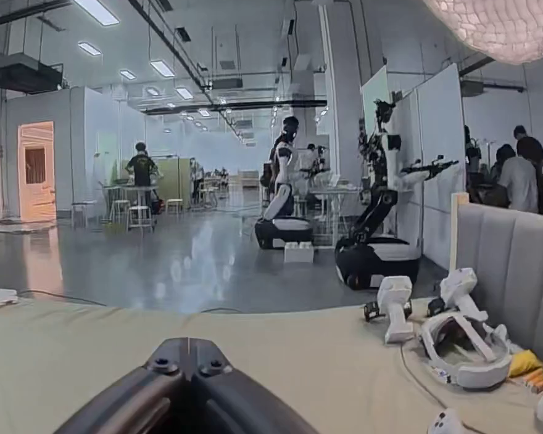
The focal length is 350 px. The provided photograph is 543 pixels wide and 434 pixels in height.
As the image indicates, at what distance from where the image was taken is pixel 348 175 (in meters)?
6.131

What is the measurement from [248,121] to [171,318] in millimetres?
7017

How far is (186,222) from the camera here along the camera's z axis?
21.613ft

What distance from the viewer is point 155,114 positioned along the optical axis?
7.331 meters

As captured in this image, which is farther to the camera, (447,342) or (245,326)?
(245,326)

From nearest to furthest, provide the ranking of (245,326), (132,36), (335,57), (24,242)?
1. (245,326)
2. (24,242)
3. (335,57)
4. (132,36)

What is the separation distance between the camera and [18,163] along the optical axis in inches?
250.99

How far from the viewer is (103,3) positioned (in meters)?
3.726

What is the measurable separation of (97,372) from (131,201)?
6581mm

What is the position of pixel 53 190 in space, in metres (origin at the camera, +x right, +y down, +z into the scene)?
(-4.742, -0.542, 6.650)

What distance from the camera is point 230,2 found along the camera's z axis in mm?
7003

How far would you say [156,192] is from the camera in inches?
279.01

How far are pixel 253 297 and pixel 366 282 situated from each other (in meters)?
0.908

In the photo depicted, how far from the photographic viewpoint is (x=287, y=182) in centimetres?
416.5

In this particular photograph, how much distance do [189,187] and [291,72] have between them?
3508 millimetres

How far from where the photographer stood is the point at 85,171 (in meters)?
6.513

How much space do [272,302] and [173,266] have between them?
151.3 centimetres

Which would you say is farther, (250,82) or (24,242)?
(250,82)

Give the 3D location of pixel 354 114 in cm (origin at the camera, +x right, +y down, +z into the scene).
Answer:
(153.8, -178.2, 607.6)

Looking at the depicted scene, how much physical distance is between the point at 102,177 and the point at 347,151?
16.592ft

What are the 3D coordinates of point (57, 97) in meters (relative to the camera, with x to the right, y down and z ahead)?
(-4.599, -2.625, 6.321)

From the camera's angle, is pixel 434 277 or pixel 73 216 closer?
pixel 434 277

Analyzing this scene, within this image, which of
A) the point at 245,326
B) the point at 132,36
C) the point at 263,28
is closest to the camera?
the point at 245,326
